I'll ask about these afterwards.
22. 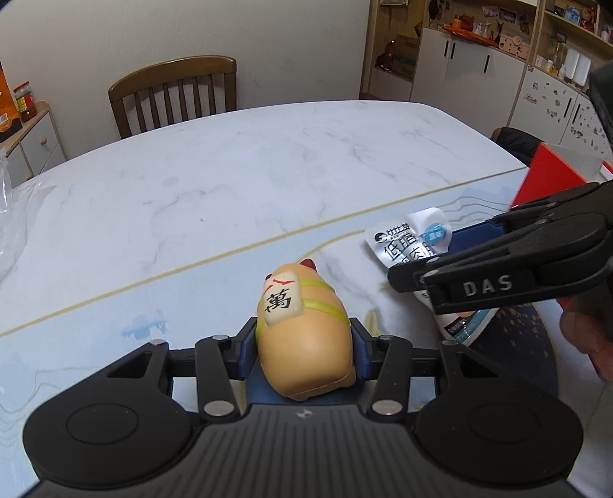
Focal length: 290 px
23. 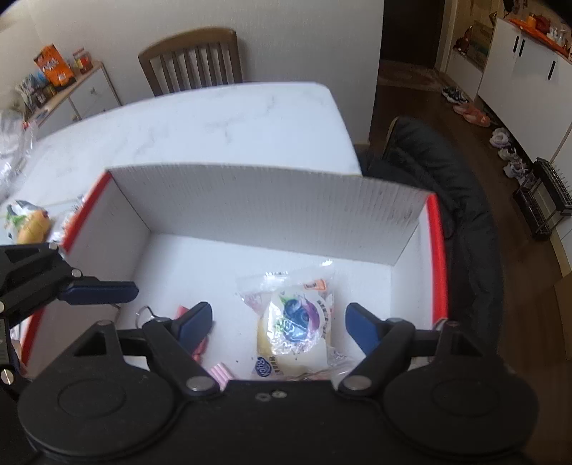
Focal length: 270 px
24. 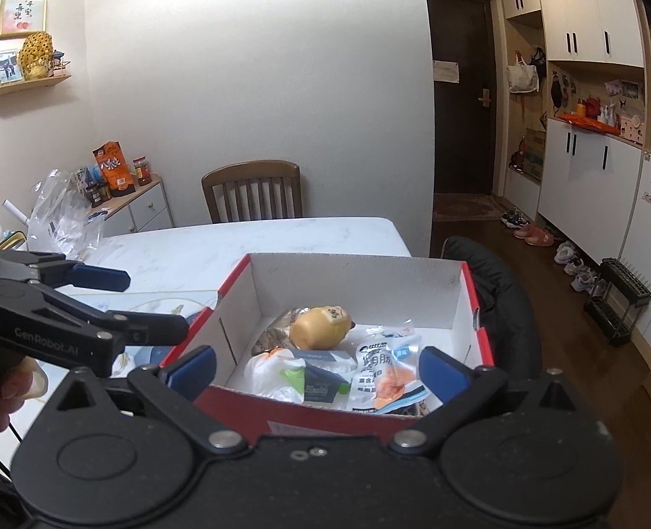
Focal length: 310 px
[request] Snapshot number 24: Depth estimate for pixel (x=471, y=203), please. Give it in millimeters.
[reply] By my estimate, pixel (x=471, y=203) is 2753mm from the camera.
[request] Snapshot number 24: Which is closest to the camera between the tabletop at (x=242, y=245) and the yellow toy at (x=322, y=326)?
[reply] From the camera's viewpoint, the closer of the tabletop at (x=242, y=245) and the yellow toy at (x=322, y=326) is the yellow toy.
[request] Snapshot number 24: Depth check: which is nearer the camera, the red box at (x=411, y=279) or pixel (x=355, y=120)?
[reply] Weighing the red box at (x=411, y=279) against pixel (x=355, y=120) for camera distance, the nearer is the red box at (x=411, y=279).
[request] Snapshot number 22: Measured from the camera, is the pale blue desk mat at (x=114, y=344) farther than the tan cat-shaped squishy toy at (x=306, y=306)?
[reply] Yes.
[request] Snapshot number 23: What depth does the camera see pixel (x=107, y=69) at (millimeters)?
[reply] In camera coordinates, pixel (x=107, y=69) has a depth of 890mm.
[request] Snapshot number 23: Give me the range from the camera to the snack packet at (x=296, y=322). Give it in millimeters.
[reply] The snack packet at (x=296, y=322) sits 183mm from the camera.
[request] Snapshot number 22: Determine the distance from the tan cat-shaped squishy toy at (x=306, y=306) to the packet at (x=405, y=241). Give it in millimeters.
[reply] The tan cat-shaped squishy toy at (x=306, y=306) and the packet at (x=405, y=241) are 116mm apart.
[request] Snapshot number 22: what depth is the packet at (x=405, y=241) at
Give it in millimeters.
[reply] The distance between the lens and the packet at (x=405, y=241) is 205mm.
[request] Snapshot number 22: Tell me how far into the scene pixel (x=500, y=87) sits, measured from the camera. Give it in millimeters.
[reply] The z-distance from the camera to pixel (x=500, y=87) is 1393mm.
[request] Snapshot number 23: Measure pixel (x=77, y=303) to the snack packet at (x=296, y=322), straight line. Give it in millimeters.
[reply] From pixel (x=77, y=303) to the snack packet at (x=296, y=322) it is 150mm.
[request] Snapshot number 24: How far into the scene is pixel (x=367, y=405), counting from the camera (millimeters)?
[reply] Pixel (x=367, y=405) is at a depth of 244mm.
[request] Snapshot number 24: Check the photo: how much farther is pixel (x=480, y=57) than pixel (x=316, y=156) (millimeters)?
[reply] Behind pixel (x=316, y=156), at a greater camera distance, sits pixel (x=480, y=57), by 904mm.
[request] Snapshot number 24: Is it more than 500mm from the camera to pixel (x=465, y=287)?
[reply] No.
